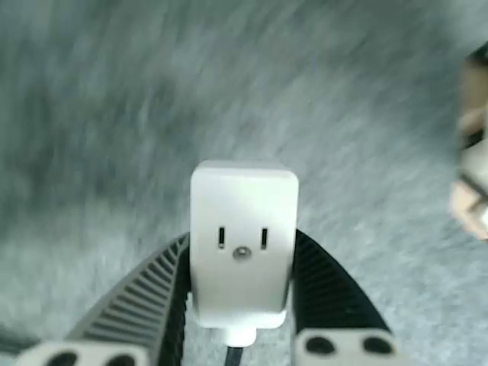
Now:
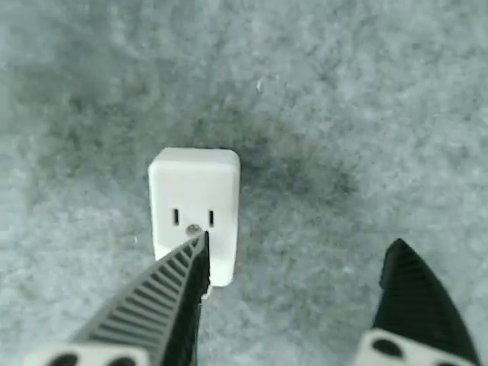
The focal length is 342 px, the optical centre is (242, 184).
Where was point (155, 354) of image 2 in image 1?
on the gripper
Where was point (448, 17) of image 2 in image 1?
out of view
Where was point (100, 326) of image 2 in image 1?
on the gripper
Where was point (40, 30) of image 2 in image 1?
out of view
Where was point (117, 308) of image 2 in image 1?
on the gripper
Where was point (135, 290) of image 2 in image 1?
on the gripper
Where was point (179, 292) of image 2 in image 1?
on the gripper
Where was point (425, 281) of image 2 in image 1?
on the gripper
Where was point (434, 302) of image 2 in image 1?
on the gripper
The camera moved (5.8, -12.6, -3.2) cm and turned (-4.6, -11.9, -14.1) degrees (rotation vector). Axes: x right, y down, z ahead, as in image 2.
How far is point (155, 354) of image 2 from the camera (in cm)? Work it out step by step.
Same point in image 1: it moves with the camera, so can't triangulate
Depth ~ 7.5 cm
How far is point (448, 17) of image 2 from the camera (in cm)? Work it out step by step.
Same point in image 1: out of view, so can't triangulate
Depth ~ 10.4 cm
